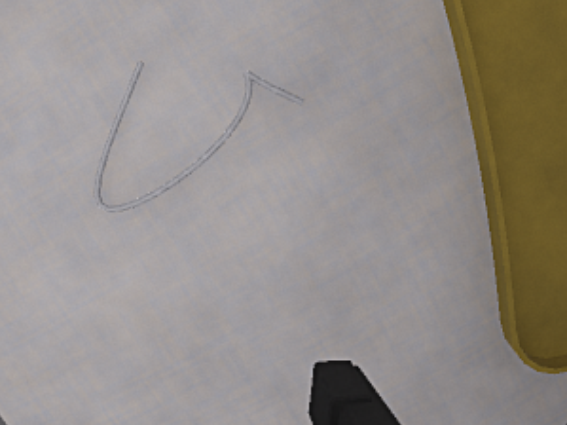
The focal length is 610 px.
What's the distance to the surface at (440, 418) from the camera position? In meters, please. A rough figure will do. 0.37 metres, roughly.
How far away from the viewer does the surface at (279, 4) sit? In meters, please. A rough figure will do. Around 0.31 metres.
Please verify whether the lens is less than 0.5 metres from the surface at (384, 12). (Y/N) Y.
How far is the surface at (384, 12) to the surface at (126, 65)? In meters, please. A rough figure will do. That's roughly 0.14 metres.
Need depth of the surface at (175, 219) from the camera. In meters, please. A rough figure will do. Its depth is about 0.34 metres.
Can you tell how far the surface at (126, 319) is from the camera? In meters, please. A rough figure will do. 0.35 metres from the camera.
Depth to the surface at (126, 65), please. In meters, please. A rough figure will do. 0.31 metres from the camera.
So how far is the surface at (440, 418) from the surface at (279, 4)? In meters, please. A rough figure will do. Straight line: 0.27 metres.
